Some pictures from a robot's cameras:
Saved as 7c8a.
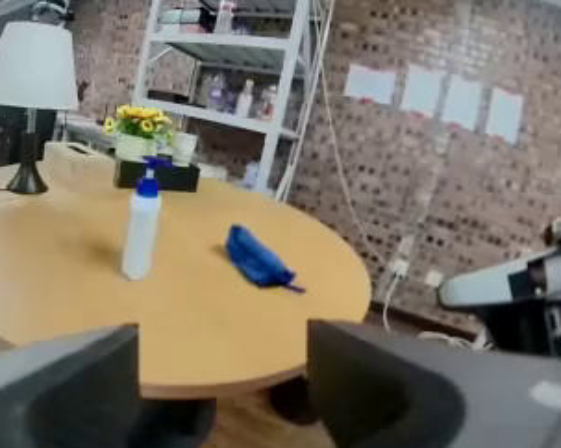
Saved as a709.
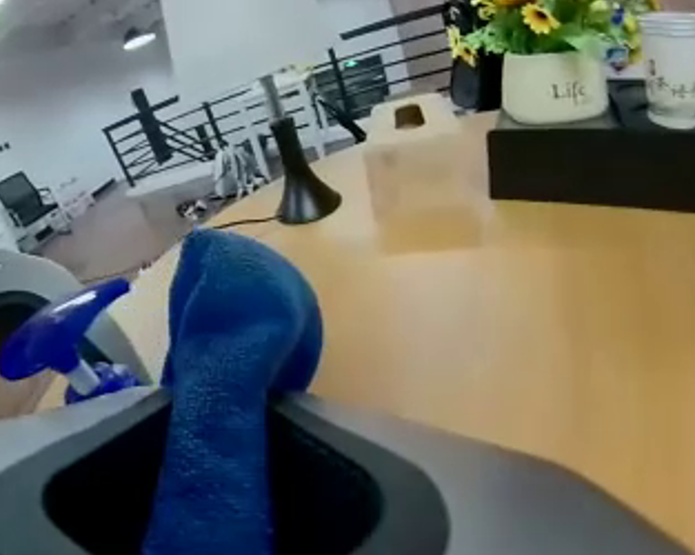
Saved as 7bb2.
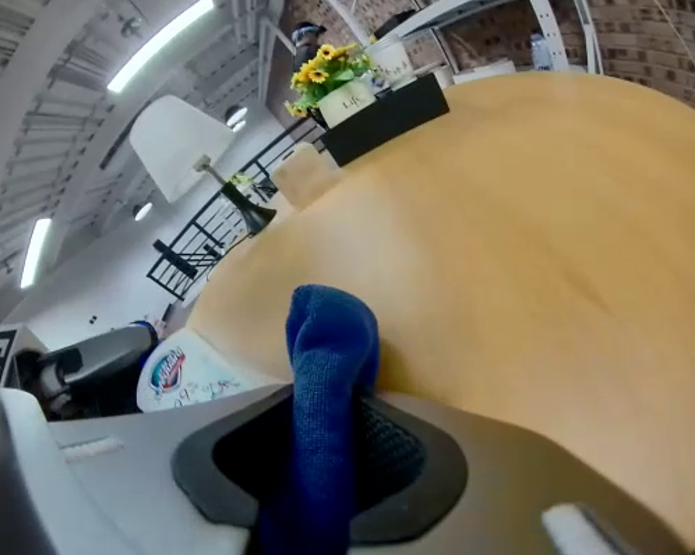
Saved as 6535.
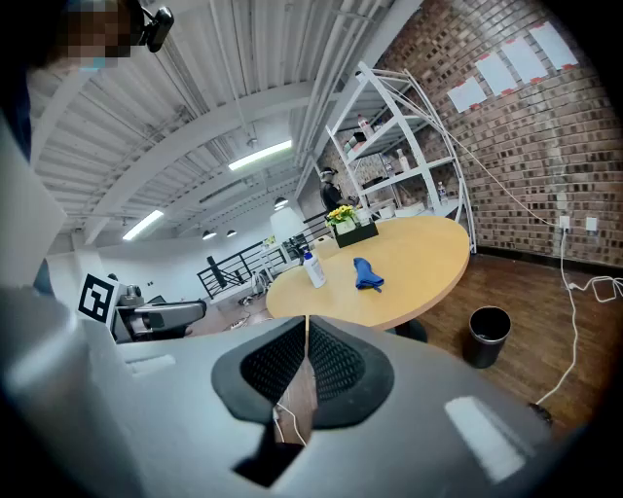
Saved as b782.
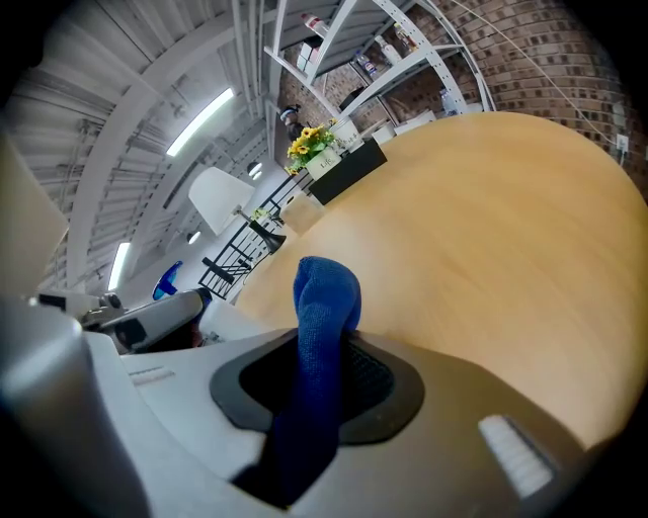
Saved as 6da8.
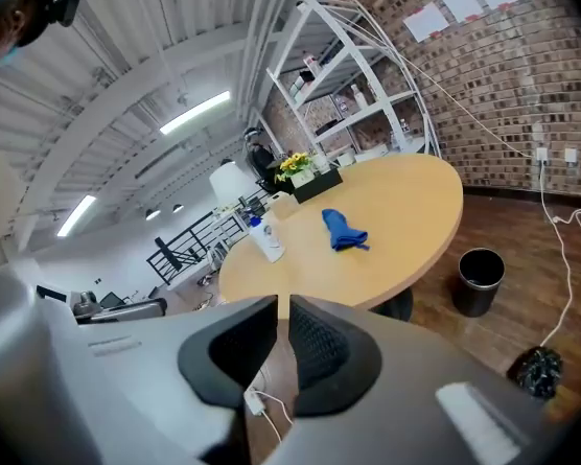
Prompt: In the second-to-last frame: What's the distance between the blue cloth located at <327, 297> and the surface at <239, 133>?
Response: 4338 mm.

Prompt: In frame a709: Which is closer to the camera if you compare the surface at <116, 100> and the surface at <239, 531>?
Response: The surface at <239, 531>.

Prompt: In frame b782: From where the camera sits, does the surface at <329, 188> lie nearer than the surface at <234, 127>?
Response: Yes.

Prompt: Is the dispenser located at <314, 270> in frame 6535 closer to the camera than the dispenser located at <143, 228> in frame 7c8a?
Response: No.

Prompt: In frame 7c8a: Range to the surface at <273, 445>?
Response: 848 mm.

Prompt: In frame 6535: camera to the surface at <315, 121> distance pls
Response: 2108 mm.

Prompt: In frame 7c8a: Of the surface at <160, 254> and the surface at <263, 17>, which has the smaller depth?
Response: The surface at <160, 254>.

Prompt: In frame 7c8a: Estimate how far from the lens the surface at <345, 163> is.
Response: 1790 mm.

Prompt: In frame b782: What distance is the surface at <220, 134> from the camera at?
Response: 2296 mm.

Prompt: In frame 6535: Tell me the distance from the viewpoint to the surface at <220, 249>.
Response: 4486 mm.

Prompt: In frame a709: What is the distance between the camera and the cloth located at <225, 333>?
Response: 93 mm.

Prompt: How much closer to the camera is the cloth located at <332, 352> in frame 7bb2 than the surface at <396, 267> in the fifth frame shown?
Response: 68 mm.

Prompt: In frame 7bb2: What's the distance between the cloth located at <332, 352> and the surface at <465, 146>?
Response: 276 mm.

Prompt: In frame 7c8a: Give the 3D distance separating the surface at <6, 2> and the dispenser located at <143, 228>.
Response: 5174 mm.

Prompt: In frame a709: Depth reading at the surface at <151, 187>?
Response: 2991 mm.

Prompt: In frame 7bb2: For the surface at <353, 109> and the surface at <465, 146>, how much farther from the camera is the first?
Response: 158 mm.

